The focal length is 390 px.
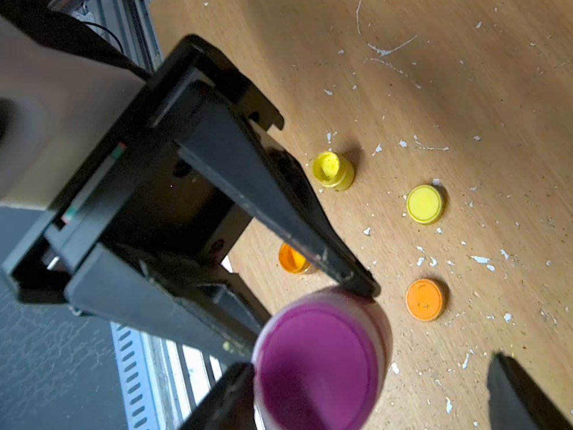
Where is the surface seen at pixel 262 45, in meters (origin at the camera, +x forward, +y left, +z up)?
(0.471, 0.027, 0.196)

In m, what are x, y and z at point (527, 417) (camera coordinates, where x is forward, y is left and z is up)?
(0.067, -0.044, -0.034)

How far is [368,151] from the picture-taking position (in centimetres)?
37.6

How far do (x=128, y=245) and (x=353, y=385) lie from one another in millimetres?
91

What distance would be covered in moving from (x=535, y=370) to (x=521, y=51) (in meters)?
0.249

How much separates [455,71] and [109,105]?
0.309 meters

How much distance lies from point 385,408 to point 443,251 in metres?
0.133

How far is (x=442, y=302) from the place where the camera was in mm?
315

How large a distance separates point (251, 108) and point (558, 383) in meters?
0.288

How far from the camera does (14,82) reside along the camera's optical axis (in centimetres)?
8.2

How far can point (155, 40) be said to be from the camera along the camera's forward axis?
59.6cm

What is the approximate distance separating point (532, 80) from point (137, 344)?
0.491 meters

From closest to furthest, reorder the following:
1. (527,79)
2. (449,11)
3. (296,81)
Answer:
(527,79), (449,11), (296,81)

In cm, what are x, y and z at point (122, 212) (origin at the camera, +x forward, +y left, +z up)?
(14.0, 5.1, 0.2)

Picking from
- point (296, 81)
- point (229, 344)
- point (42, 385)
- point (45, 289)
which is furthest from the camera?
point (42, 385)

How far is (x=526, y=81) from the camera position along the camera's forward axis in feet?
0.979

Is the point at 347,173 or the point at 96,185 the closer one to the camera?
the point at 96,185

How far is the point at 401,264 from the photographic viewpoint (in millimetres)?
345

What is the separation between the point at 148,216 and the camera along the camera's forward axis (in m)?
0.148

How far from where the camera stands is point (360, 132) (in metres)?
0.384

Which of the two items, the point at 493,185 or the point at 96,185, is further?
the point at 493,185

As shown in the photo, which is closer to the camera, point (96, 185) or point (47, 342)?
point (96, 185)

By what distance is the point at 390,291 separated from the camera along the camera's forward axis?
34.9 cm
